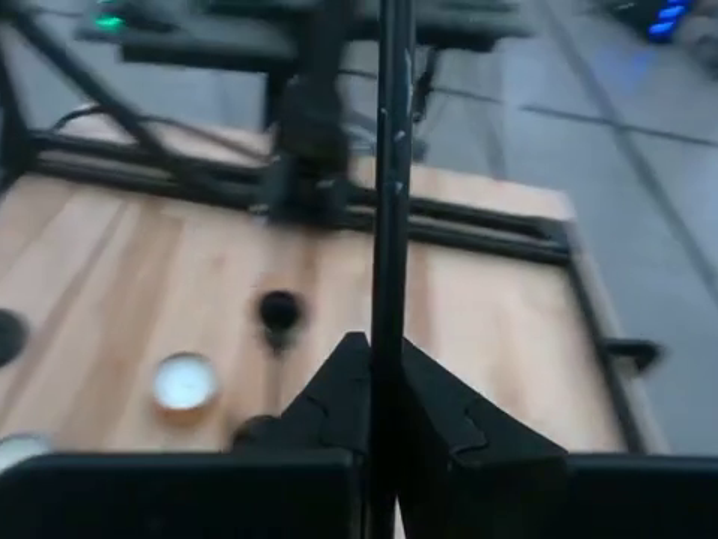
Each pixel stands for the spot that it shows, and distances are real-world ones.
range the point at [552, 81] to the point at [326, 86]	329 cm
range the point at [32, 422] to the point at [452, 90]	294 cm
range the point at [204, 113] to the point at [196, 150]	20 cm
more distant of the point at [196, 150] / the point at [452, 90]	the point at [452, 90]
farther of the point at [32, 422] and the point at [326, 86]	the point at [326, 86]
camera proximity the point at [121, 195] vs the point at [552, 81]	the point at [121, 195]
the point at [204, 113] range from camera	85 cm
